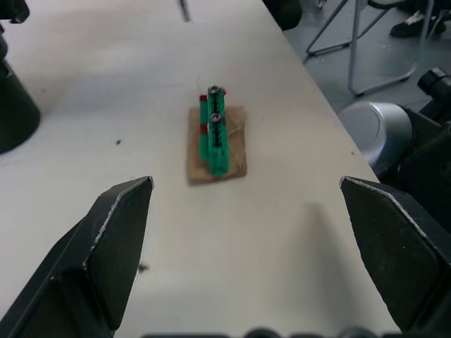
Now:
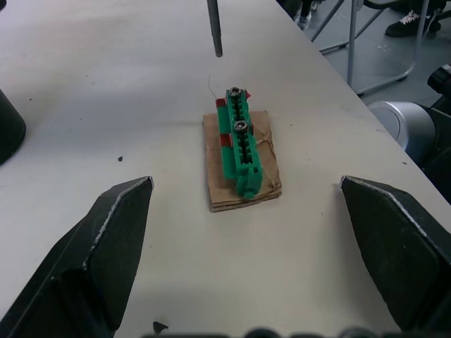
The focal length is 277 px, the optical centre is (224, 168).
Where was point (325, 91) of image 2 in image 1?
[296, 90]
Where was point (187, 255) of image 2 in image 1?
[166, 218]
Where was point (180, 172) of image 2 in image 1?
[166, 154]
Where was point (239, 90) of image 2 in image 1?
[217, 88]
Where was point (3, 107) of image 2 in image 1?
[22, 96]
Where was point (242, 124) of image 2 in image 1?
[217, 117]
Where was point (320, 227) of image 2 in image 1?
[274, 201]
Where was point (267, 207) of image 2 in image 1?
[234, 184]
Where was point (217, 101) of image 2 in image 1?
[200, 96]
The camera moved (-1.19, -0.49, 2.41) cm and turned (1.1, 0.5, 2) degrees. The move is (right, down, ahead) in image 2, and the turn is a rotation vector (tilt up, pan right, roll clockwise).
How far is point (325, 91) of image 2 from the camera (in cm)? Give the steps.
Same point in image 1: (296, 90)
Lens distortion: small
Without the rotation = (296, 90) rotated by (-1.1, -0.5, -2) degrees = (290, 93)
Parallax in x = 290 - 325 = -35 px
Pixels from centre = 290 - 224 = 66 px
Depth = (focal length · move right - pixels from centre · move ahead) / parallax = (277 · (-1.19) - 66 · 2.41) / (-35) = (-329.63 - 159.06) / (-35) = -488.69 / (-35) = 14.0 cm
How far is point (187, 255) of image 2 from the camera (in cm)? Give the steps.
Same point in image 1: (166, 218)
Lens distortion: small
Without the rotation = (166, 218) rotated by (-1.1, -0.5, -2) degrees = (165, 226)
Parallax in y = 226 - 255 = -29 px
Pixels from centre = 226 - 168 = 58 px
Depth = (focal length · move down - pixels from centre · move ahead) / parallax = (277 · (-0.49) - 58 · 2.41) / (-29) = (-135.73 - 139.78) / (-29) = -275.51 / (-29) = 9.5 cm
